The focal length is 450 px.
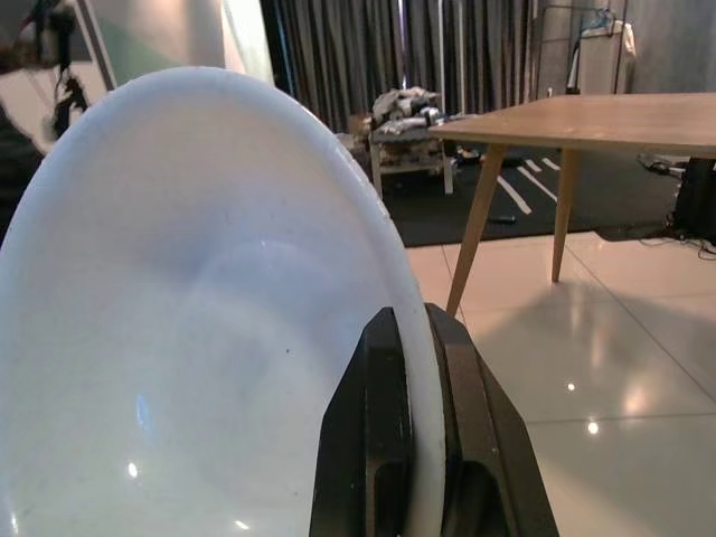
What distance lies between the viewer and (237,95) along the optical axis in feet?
0.283

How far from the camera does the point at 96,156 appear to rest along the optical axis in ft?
0.358

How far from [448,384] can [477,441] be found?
0.036ft

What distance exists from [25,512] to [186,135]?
0.351 ft

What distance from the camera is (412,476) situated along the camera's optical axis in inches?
2.63

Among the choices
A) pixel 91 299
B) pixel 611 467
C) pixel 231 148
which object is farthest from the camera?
pixel 611 467

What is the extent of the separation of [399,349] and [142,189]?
0.282ft

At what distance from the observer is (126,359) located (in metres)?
0.136

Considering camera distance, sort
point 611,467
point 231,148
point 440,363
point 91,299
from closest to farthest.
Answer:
point 440,363 < point 231,148 < point 91,299 < point 611,467

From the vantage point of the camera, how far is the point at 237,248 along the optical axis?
13.3 centimetres

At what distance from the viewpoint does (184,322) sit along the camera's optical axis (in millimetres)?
138

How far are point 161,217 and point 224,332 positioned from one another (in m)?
0.038

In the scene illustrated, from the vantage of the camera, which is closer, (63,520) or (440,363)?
(440,363)

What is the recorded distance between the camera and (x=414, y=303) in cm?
7.2

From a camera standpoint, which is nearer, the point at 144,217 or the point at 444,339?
the point at 444,339

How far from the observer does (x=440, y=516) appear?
6.6cm

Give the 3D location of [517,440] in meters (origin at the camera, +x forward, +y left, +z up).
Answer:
(0.068, -0.024, -0.027)

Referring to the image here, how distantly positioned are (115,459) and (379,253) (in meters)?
0.111

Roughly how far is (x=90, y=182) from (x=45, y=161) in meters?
0.011

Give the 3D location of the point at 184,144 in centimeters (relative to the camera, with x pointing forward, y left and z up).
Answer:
(10.9, 4.2, 2.8)

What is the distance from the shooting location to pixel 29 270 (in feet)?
0.399

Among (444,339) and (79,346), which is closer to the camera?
(444,339)

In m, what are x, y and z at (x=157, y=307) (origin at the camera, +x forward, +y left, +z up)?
(0.138, 0.062, -0.014)
